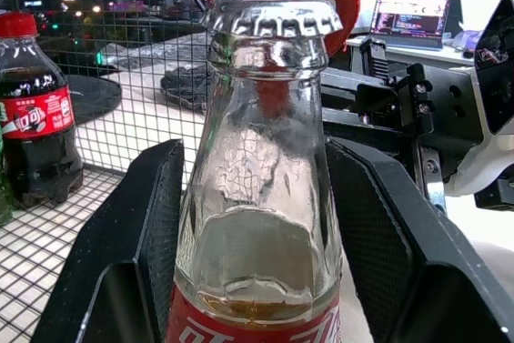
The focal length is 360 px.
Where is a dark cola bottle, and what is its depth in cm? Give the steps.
Position in the image: (27, 84)
Edges: (11, 13), (54, 202)
Span in the image = √((54 - 11)² + (202 - 13)²) = 194 px
Real span ≈ 15.6 cm
Depth = focal length × real span / span in the image = 360 × 15.6 / 194 = 28.9 cm
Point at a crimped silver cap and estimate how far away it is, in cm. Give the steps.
Position in the image: (318, 13)
Edges: (206, 13), (340, 21)
Span in the image = √((340 - 206)² + (21 - 13)²) = 134 px
Real span ≈ 3.2 cm
Depth = focal length × real span / span in the image = 360 × 3.2 / 134 = 8.6 cm
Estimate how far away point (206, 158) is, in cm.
9.3
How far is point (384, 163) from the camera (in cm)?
8.2
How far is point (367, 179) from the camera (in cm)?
7.9
